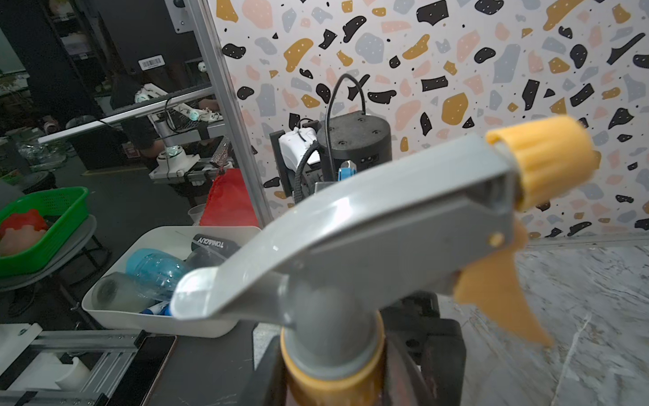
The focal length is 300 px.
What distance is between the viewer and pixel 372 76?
60.7 cm

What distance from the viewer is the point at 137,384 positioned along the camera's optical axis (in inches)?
23.37

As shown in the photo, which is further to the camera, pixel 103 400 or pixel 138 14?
pixel 138 14

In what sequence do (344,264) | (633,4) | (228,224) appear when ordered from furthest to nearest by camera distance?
1. (228,224)
2. (633,4)
3. (344,264)

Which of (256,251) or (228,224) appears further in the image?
(228,224)

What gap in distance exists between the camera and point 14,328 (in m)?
0.699

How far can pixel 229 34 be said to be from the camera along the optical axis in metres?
0.587

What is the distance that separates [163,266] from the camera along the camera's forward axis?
0.668m

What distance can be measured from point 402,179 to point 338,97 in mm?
612

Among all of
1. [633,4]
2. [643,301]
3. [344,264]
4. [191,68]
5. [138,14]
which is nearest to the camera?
[344,264]

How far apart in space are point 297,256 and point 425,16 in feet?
2.020

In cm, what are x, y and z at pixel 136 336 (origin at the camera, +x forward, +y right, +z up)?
(65.9, -39.0, -25.5)

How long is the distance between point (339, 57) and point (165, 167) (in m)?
0.952

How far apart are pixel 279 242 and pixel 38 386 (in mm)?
858

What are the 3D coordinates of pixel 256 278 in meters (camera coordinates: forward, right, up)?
(0.068, -0.015, -0.015)

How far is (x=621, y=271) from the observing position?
0.594 meters

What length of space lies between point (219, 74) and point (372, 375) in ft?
2.084

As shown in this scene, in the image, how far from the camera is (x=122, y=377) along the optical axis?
610mm

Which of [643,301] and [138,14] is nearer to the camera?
[643,301]

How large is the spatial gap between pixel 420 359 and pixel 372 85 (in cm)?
55.1

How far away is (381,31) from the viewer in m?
0.561

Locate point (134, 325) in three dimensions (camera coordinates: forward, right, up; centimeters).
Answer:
(66.4, -39.6, -23.6)

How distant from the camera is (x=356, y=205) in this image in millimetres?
62
